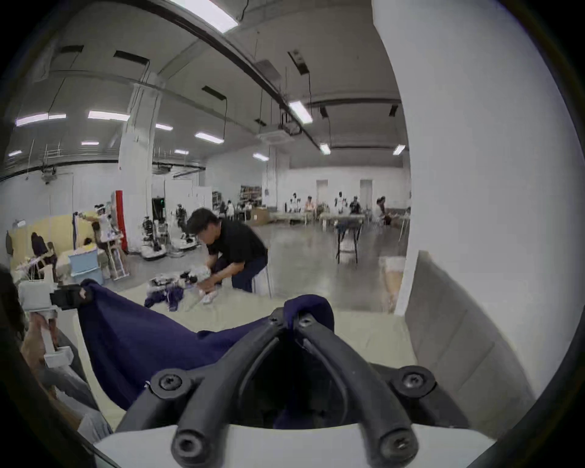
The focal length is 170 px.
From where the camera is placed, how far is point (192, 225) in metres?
1.13

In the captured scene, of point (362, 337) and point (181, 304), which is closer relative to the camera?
point (362, 337)

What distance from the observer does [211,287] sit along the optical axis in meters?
1.18

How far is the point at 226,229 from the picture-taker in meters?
1.33

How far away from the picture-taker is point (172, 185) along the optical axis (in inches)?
186.22

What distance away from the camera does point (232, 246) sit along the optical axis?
133.0 centimetres

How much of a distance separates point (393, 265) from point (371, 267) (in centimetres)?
45.7

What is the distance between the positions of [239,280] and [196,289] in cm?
37.7

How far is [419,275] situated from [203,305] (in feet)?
3.91

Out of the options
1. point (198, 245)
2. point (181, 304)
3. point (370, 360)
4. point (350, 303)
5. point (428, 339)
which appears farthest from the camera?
point (198, 245)

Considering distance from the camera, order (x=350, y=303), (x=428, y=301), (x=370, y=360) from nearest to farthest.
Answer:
1. (x=428, y=301)
2. (x=370, y=360)
3. (x=350, y=303)

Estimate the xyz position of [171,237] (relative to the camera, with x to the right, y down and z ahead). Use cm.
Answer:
(-315.0, 7.1, 379.1)

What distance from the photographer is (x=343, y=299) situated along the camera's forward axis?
192.4 centimetres

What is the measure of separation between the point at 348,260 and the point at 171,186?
5700 mm

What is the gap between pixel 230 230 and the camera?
4.416ft

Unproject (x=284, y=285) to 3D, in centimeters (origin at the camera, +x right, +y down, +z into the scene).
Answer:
(-12.0, 71.8, 239.4)

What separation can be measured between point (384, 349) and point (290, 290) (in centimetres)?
169.2

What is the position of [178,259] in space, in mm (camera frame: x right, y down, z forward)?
(-2492, 539, 3238)

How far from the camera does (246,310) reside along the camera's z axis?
3.143 ft

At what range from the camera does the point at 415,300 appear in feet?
1.81

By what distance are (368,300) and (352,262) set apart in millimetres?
1388

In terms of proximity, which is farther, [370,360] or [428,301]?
[370,360]

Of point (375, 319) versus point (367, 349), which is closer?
point (367, 349)
